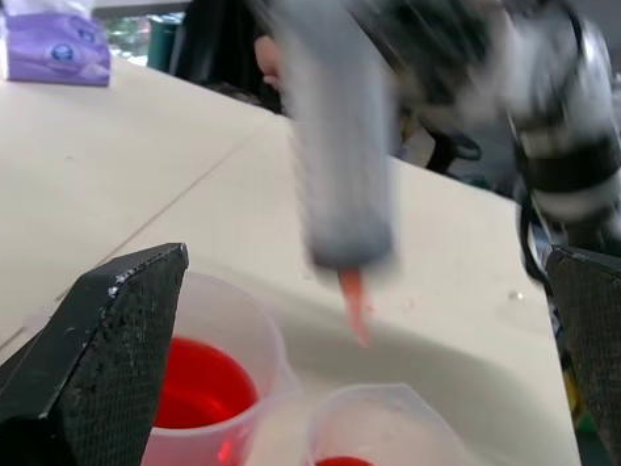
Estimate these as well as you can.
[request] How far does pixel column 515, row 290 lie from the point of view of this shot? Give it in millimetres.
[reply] 517 mm.
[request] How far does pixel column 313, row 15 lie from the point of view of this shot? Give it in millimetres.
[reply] 161 mm.
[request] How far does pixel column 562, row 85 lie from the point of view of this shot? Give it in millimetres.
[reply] 294 mm.
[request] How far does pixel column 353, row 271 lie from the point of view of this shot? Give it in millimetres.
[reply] 212 mm.
